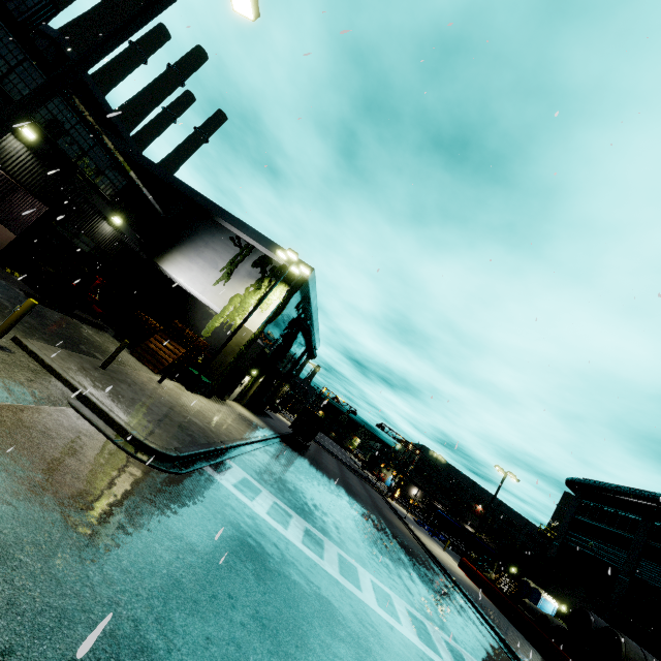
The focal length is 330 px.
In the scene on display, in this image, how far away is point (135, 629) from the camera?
12.9 ft

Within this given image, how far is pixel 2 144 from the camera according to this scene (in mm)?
13070

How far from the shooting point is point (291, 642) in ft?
18.4

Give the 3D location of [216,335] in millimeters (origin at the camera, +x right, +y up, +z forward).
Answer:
(-8886, -362, 25734)

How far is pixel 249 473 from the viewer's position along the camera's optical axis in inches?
513

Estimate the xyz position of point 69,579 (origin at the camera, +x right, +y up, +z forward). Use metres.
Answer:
(-3.10, -2.97, 3.93)

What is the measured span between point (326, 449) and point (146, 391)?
153ft

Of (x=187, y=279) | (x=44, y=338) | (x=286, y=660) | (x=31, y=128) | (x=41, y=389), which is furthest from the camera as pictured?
(x=187, y=279)

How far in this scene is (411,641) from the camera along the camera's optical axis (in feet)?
29.5

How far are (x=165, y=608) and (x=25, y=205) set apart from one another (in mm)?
19453

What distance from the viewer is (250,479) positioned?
488 inches

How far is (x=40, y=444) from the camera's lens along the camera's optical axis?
586 centimetres

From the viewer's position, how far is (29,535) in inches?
161

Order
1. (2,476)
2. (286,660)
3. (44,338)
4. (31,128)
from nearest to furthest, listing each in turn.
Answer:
(2,476) → (286,660) → (44,338) → (31,128)

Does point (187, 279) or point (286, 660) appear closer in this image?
point (286, 660)

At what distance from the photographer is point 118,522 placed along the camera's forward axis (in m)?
5.41

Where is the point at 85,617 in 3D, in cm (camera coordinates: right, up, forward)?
(-272, -318, 366)

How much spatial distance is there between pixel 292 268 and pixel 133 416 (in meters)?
14.1

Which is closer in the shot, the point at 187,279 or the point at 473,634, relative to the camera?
the point at 473,634

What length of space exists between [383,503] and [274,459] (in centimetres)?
2735

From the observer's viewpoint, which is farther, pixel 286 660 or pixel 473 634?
pixel 473 634

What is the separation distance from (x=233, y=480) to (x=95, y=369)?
19.1ft

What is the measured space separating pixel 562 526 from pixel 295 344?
33.9m
